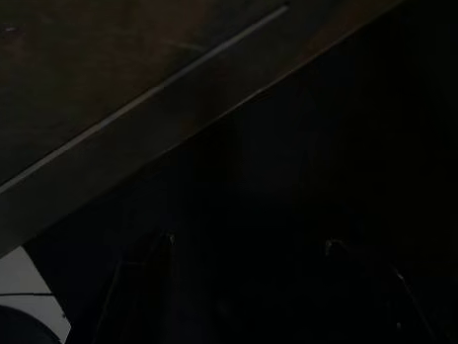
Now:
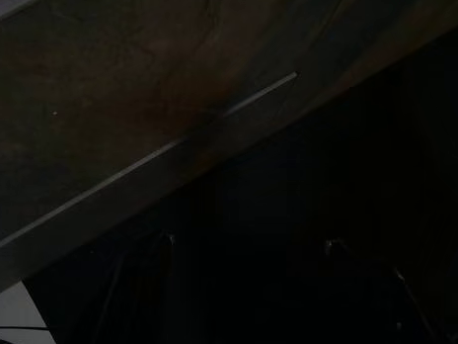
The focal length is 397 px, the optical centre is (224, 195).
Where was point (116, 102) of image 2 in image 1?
[81, 22]
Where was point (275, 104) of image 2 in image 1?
[268, 46]
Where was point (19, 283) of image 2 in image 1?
[19, 248]
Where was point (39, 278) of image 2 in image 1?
[40, 244]
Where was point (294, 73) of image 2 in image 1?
[285, 6]
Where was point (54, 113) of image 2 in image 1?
[8, 29]
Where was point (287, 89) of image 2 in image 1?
[279, 27]
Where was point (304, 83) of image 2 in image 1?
[297, 20]
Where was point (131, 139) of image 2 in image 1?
[109, 76]
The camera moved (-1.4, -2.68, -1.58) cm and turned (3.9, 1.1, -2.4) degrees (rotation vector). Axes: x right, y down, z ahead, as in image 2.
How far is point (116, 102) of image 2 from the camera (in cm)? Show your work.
Same point in image 1: (81, 22)
Lens distortion: small
Without the rotation = (81, 22) rotated by (-3.9, -1.1, 2.4) degrees = (83, 46)
Parallax in y = 46 - 102 = -56 px
Pixels from centre = 46 - 195 = -149 px
Depth = (focal length * move down - pixels from centre * move ahead) / parallax = (397 * (-2.68) - (-149) * (-1.58)) / (-56) = (-1063.96 - 235.42) / (-56) = -1299.38 / (-56) = 23.2 cm
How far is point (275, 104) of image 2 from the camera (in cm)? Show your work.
Same point in image 1: (268, 46)
Lens distortion: small
Without the rotation = (268, 46) rotated by (-3.9, -1.1, 2.4) degrees = (265, 78)
Parallax in y = 78 - 104 = -26 px
Pixels from centre = 78 - 195 = -117 px
Depth = (focal length * move down - pixels from centre * move ahead) / parallax = (397 * (-2.68) - (-117) * (-1.58)) / (-26) = (-1063.96 - 184.86) / (-26) = -1248.82 / (-26) = 48.0 cm
